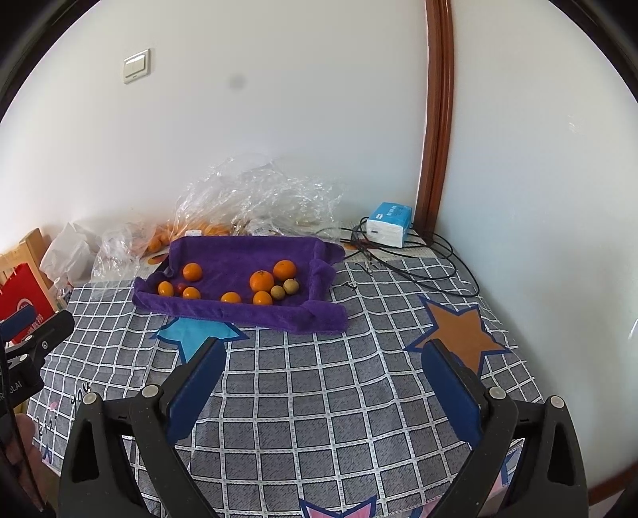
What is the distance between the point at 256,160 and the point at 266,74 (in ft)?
0.762

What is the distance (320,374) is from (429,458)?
0.178 meters

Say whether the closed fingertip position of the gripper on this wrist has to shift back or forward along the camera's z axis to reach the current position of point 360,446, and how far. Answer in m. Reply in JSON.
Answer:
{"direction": "forward", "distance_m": 0.091}

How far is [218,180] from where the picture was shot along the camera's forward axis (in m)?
0.528

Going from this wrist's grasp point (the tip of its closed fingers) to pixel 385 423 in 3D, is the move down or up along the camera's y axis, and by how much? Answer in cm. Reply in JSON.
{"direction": "down", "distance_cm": 13.9}

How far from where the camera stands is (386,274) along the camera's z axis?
0.477 meters

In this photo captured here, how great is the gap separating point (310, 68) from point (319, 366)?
0.632m

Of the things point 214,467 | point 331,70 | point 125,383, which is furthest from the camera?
point 331,70

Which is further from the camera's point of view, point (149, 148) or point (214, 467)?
point (149, 148)

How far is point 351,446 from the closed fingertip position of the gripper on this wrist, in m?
0.185

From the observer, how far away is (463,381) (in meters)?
0.072

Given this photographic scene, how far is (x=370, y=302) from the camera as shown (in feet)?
1.333

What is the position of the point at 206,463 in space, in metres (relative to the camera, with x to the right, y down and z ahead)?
(-0.131, 0.216, 0.189)

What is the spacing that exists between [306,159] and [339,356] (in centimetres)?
48.2

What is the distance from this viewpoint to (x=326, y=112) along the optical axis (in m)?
0.519

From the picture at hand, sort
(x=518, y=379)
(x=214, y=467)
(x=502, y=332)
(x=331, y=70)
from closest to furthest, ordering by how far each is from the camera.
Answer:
(x=214, y=467) < (x=518, y=379) < (x=502, y=332) < (x=331, y=70)

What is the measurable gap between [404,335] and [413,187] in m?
0.488

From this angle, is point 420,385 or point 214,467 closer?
point 214,467

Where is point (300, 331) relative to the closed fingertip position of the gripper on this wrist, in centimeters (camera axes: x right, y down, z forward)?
(-3.6, 5.2, 22.5)

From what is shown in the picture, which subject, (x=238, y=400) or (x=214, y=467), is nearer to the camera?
(x=214, y=467)

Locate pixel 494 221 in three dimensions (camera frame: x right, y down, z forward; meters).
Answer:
(0.366, -0.107, 0.427)

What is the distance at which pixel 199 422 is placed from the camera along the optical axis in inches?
9.06

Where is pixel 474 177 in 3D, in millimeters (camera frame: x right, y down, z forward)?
(353, -220, 468)

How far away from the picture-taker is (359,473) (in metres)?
0.195

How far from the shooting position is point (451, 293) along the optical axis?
43.3 cm

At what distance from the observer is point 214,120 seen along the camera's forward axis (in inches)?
18.99

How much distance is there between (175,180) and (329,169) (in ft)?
1.376
